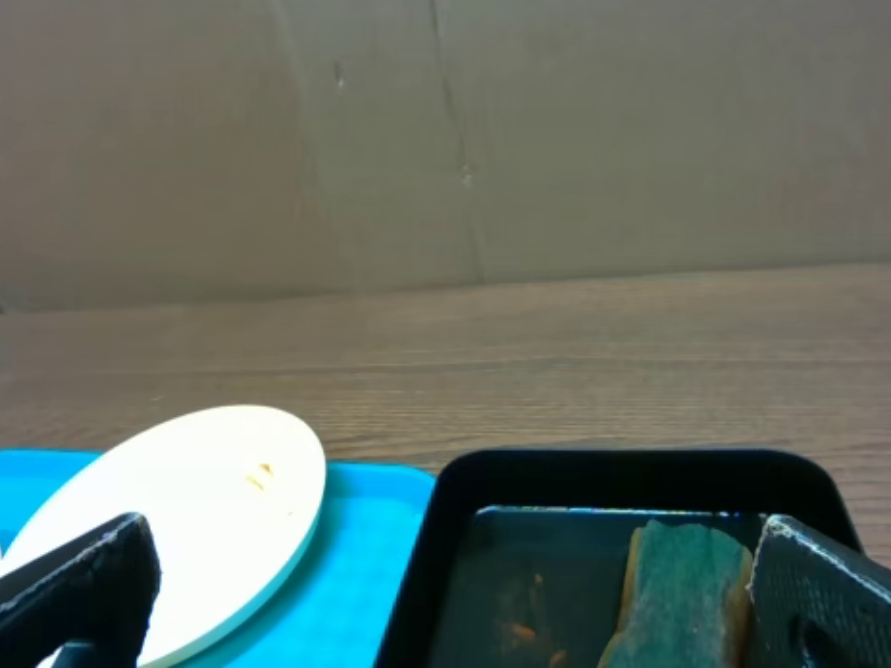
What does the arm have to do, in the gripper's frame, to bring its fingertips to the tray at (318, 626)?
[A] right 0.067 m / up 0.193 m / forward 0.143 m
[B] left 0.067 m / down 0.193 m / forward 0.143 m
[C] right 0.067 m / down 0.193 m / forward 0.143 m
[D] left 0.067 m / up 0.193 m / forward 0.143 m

B

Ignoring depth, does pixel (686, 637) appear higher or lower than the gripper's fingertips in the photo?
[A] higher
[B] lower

B

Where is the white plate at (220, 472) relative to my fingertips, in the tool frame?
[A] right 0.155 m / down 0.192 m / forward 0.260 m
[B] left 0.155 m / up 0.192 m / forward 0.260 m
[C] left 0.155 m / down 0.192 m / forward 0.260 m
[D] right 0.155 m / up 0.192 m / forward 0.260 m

C

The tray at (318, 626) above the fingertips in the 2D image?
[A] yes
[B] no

B

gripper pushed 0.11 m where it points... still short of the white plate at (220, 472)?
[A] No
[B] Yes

B

